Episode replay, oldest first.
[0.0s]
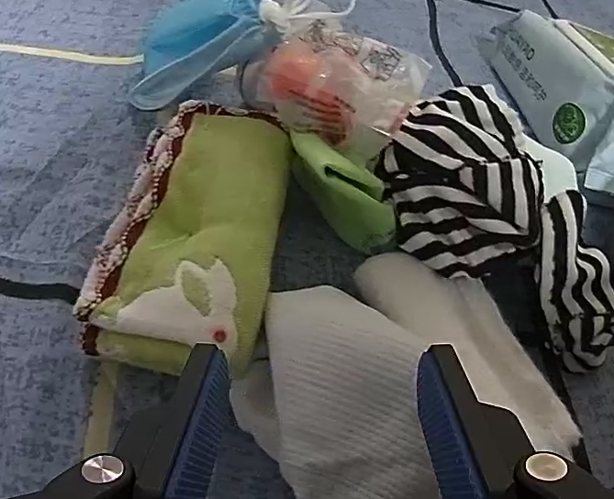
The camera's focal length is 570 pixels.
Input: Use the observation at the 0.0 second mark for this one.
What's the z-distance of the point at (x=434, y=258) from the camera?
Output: 20.7 centimeters
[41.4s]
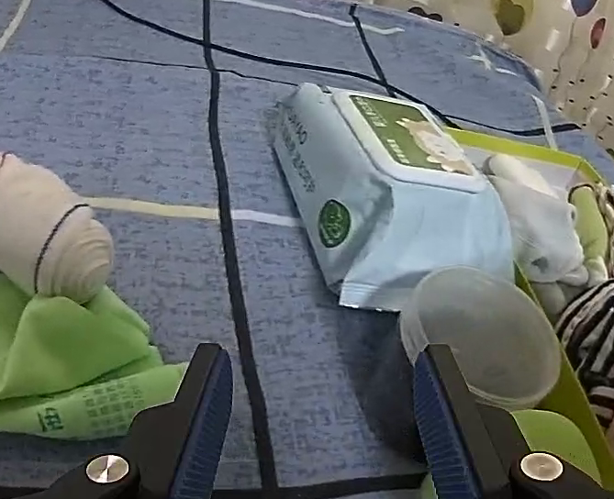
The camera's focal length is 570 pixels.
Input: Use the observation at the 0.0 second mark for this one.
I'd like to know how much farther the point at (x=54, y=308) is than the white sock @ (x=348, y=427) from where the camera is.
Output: 4.2 centimeters
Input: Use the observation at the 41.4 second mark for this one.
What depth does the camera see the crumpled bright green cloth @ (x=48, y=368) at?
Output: 19.4 centimeters
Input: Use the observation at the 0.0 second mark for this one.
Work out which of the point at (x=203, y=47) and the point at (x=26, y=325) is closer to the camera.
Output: the point at (x=26, y=325)
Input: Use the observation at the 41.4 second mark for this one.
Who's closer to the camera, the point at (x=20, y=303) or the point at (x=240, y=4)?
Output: the point at (x=20, y=303)
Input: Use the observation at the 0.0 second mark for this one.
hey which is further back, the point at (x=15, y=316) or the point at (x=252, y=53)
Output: the point at (x=252, y=53)
